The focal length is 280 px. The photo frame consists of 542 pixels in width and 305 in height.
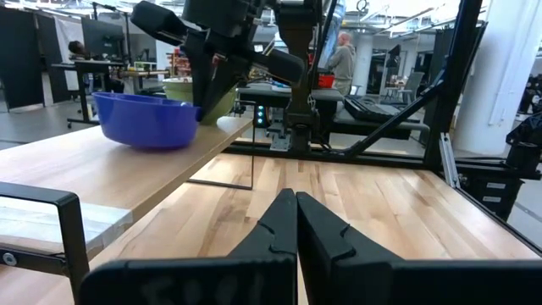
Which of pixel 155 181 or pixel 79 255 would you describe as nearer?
pixel 79 255

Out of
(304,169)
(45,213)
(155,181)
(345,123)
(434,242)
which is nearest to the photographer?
(45,213)

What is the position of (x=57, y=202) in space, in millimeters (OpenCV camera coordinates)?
(-100, 21, 125)

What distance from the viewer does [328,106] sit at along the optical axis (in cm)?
107.0

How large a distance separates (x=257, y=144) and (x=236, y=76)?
53.0 centimetres

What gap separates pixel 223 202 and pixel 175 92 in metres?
0.225

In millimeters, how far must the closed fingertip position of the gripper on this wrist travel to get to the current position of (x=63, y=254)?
120

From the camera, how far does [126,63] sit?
3427 millimetres

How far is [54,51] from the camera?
3866 mm

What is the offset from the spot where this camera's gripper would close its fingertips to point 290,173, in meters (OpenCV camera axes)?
(0.031, 0.023, 0.576)

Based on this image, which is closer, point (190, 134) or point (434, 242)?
point (190, 134)

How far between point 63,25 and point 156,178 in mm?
4926

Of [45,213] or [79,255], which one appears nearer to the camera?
[79,255]

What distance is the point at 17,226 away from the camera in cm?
15.7

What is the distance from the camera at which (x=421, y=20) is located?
3715 mm

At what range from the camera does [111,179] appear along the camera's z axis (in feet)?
0.732

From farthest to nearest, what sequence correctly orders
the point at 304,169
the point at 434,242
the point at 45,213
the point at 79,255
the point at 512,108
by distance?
the point at 512,108 → the point at 304,169 → the point at 434,242 → the point at 45,213 → the point at 79,255

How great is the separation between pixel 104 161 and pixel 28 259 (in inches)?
5.37

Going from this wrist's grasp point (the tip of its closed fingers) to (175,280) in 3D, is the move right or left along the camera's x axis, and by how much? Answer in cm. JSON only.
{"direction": "left", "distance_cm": 2.3}

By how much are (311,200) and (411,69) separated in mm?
4435

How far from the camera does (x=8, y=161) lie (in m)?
0.245

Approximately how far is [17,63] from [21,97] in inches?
17.62

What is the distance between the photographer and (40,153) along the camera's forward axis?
26.7 cm

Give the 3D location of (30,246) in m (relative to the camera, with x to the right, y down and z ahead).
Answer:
(-0.126, 0.046, 0.141)

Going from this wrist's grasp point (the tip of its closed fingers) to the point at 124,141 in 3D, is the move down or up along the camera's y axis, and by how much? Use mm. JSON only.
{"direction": "up", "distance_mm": 33}

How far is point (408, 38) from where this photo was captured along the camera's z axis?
12.476 feet

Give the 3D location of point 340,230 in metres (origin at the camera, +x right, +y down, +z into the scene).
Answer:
(0.017, 0.019, 0.072)
